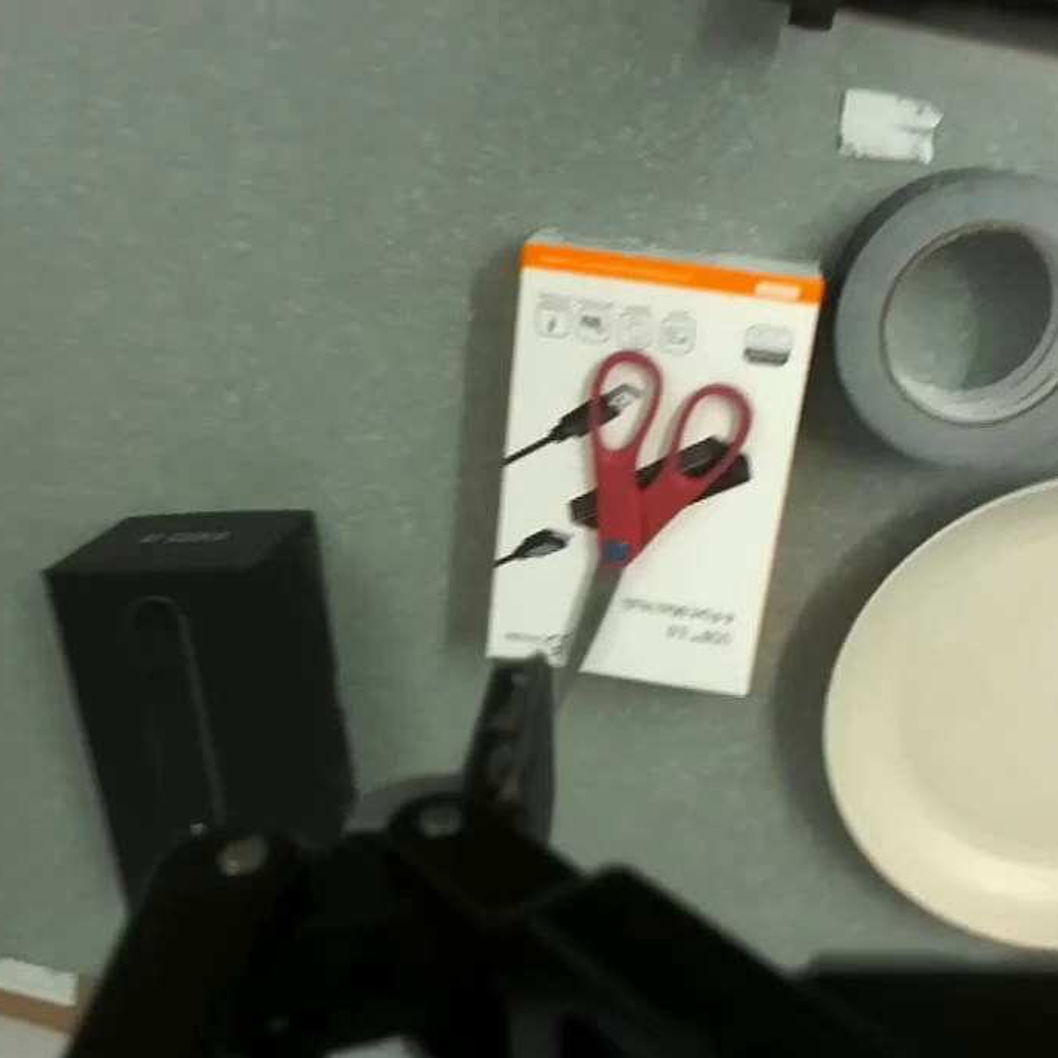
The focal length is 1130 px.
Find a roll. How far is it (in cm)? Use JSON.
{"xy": [989, 422], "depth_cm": 48.1}
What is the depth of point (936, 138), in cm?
48.5
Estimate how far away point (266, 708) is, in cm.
54.2
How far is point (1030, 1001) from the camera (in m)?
0.092
